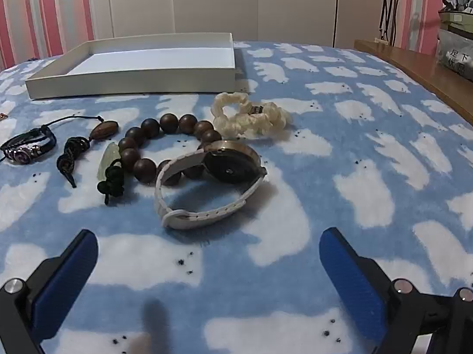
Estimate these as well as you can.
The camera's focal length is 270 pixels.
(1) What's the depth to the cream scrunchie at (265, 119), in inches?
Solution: 10
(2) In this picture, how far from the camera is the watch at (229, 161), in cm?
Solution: 19
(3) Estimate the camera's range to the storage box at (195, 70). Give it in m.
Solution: 0.33
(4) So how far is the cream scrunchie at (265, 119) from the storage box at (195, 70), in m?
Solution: 0.13
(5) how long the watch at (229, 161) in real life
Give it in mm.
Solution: 78
